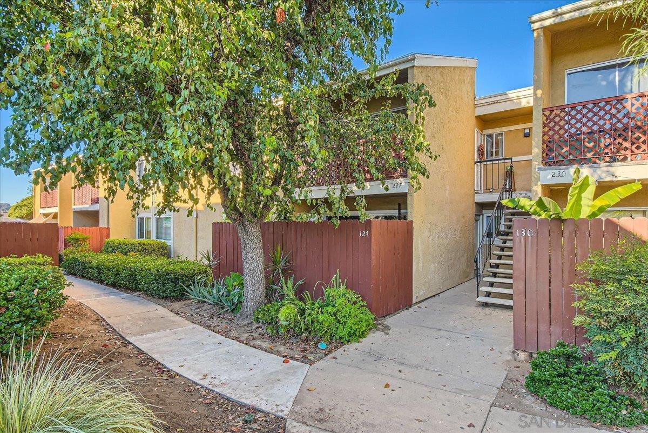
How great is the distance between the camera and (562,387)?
3848 millimetres

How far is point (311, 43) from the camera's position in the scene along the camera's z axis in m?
6.34

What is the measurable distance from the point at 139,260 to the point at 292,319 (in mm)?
7303

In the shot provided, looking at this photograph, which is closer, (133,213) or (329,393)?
(329,393)

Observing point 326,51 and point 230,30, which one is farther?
point 326,51

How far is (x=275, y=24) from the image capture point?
591cm

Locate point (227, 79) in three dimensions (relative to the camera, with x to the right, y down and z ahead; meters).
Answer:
(-1.37, -1.94, 4.88)

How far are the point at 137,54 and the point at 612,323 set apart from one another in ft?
21.0

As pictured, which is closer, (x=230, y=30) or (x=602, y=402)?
(x=602, y=402)

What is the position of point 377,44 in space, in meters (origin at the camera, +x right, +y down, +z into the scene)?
(1.10, -3.55, 7.12)

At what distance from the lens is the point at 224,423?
359cm

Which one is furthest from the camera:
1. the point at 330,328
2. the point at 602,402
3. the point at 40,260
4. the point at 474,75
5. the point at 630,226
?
the point at 474,75

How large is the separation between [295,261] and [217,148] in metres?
3.89

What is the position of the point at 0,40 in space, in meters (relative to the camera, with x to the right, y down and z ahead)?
(-4.45, -2.42, 4.76)

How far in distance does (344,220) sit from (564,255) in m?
3.78

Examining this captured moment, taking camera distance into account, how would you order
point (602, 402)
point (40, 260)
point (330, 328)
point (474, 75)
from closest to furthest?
1. point (602, 402)
2. point (330, 328)
3. point (40, 260)
4. point (474, 75)

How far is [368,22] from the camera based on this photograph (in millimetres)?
6727

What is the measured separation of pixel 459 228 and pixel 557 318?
19.3 ft

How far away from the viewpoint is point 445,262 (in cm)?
979

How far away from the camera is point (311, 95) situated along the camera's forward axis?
17.2 feet

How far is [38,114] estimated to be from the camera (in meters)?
4.15

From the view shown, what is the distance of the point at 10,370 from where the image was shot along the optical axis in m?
3.59

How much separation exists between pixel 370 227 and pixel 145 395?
178 inches
